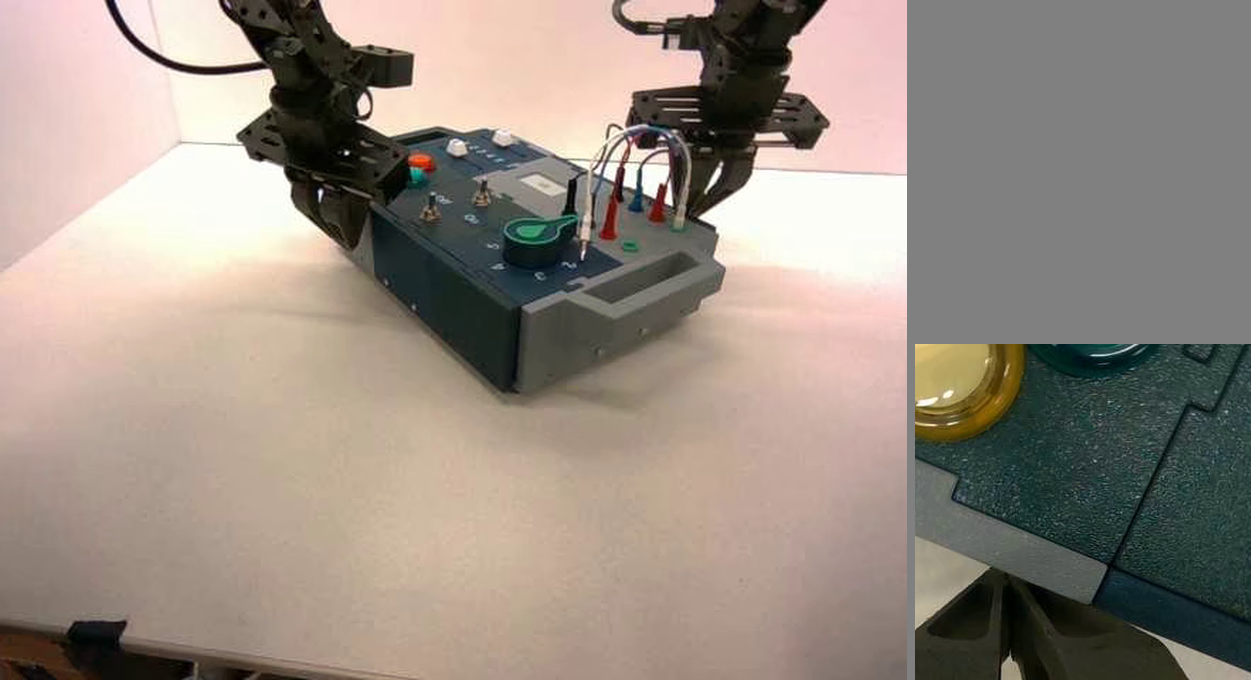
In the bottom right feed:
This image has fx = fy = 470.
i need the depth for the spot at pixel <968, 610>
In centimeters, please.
10.1
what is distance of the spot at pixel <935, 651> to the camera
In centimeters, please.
8.1
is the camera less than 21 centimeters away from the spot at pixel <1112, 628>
Yep.
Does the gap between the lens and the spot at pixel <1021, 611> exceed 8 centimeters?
Yep.
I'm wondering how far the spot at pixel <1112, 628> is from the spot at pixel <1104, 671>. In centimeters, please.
1.6
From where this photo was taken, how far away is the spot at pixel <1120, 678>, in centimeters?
7.9
